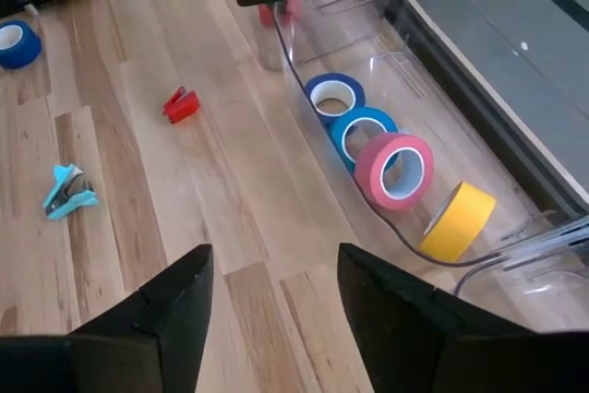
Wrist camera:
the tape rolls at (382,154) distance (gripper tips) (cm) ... 20.1
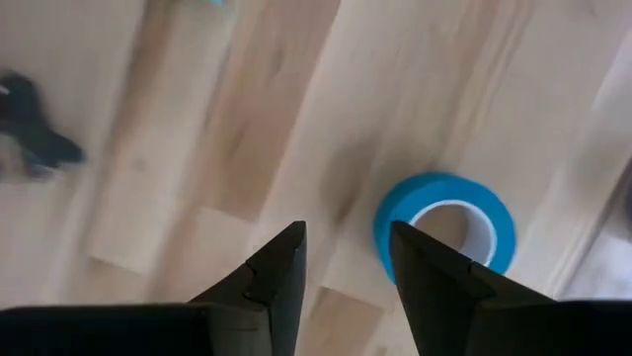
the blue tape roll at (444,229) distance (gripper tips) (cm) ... 8.3
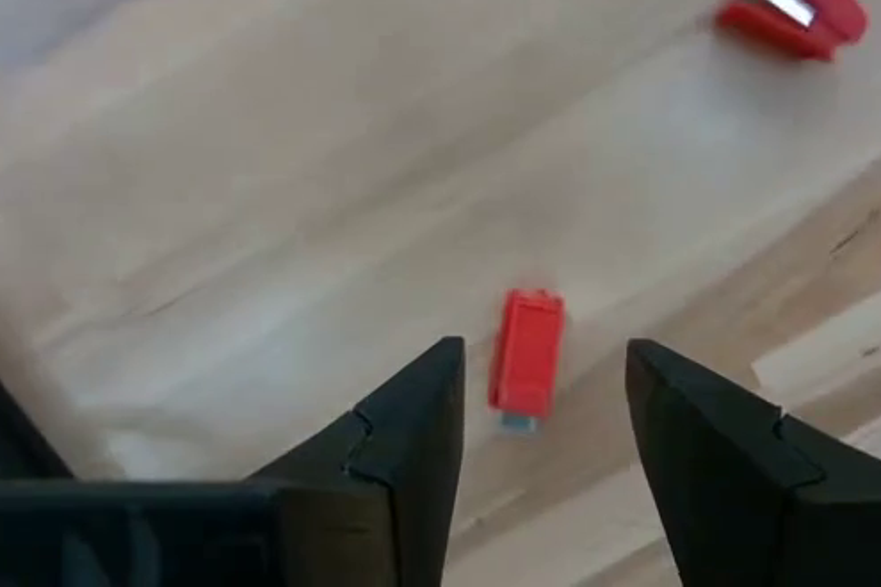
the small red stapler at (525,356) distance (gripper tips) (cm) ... 7.0
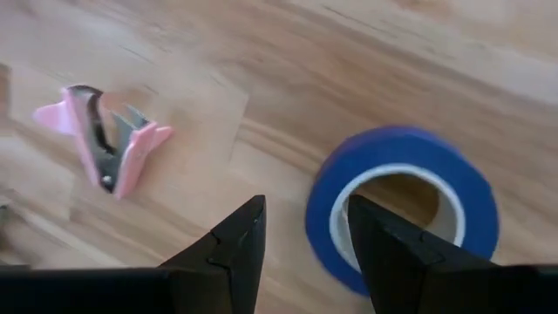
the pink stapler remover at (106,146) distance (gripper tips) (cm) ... 10.6
